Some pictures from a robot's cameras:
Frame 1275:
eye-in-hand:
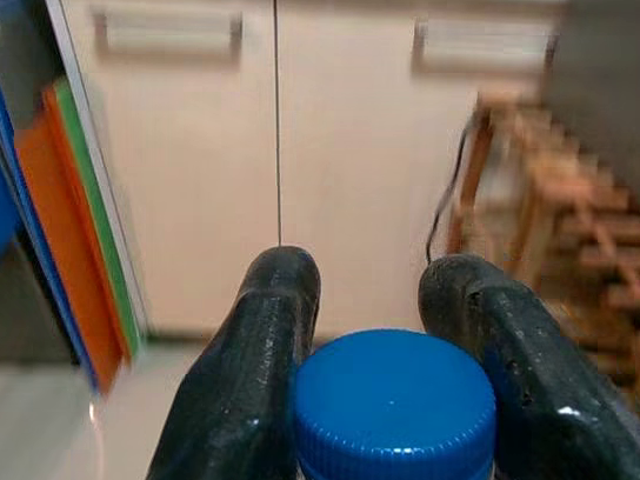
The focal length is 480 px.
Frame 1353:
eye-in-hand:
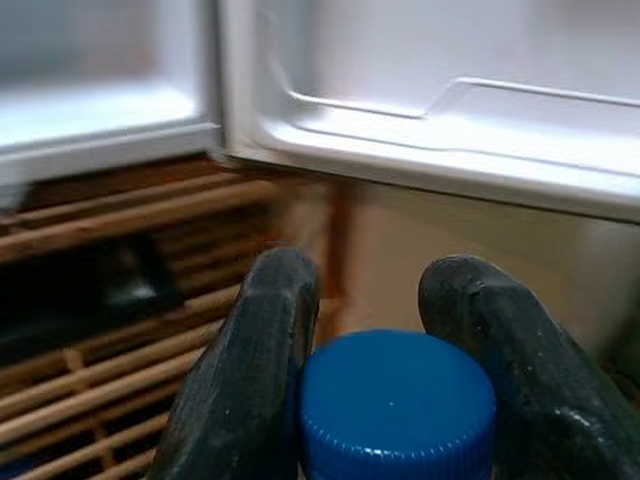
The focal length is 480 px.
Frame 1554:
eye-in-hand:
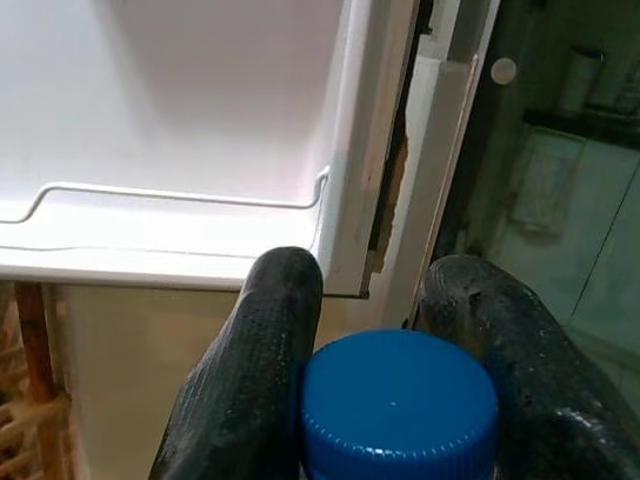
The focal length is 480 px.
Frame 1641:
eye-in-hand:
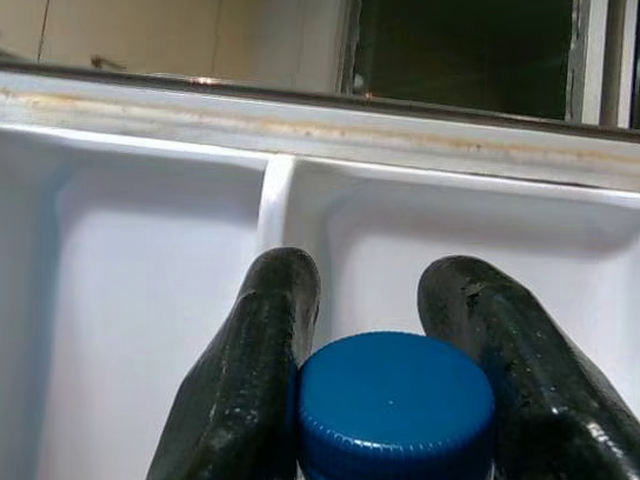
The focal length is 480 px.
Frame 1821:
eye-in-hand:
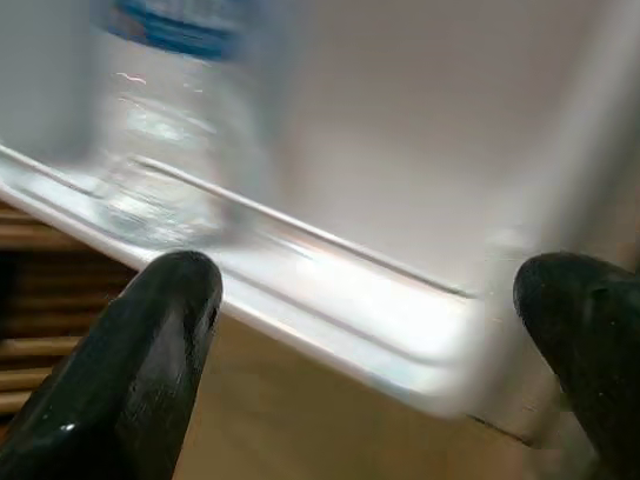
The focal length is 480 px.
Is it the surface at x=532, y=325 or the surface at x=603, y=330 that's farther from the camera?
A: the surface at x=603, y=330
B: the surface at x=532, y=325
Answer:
B
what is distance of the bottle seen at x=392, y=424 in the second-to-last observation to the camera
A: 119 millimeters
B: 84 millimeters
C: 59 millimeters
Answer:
C
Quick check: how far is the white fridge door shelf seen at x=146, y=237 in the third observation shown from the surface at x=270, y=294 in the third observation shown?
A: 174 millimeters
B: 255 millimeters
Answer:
B
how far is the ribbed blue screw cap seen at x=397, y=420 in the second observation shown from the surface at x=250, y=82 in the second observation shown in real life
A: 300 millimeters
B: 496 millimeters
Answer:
A
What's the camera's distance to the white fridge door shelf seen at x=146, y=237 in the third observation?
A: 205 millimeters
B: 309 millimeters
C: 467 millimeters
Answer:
B
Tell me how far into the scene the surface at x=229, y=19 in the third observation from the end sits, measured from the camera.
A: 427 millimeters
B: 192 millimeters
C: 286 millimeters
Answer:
C
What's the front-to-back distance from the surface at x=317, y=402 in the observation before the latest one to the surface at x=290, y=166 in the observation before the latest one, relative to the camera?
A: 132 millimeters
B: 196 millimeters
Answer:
A
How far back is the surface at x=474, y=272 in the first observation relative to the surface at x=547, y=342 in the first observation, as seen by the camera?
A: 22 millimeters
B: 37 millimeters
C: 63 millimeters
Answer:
A
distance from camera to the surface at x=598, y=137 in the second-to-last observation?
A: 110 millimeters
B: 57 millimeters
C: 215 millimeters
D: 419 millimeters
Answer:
C
